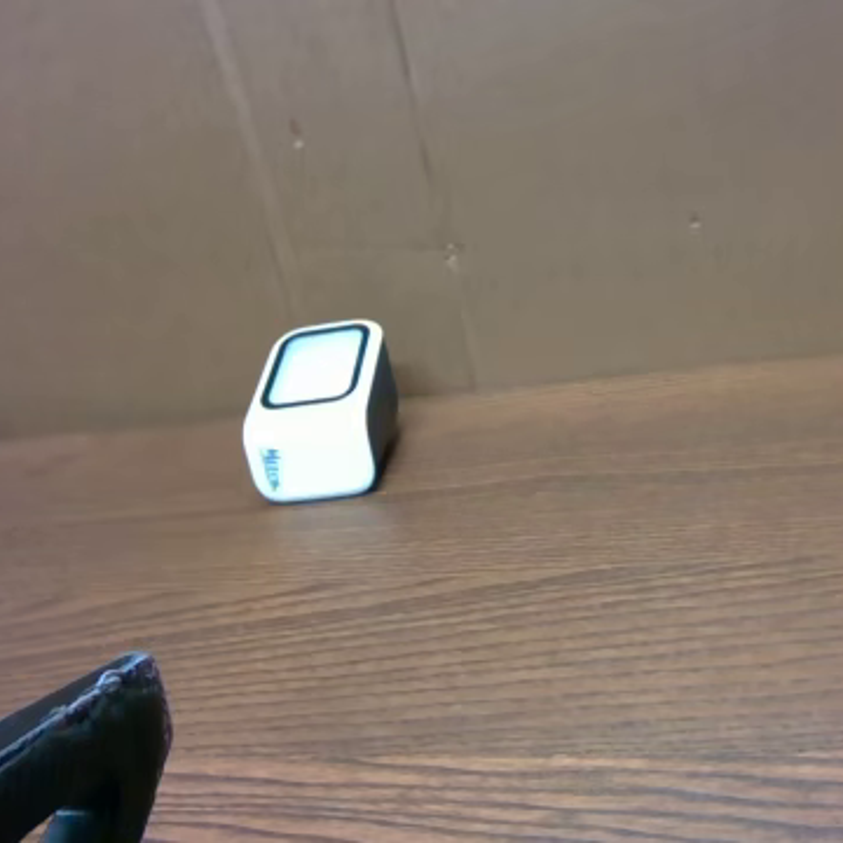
The remaining forward travel before the fingers are even with the scanner at (321, 413) is 400 mm.
For alignment with the scanner at (321, 413), the direction of travel is left.
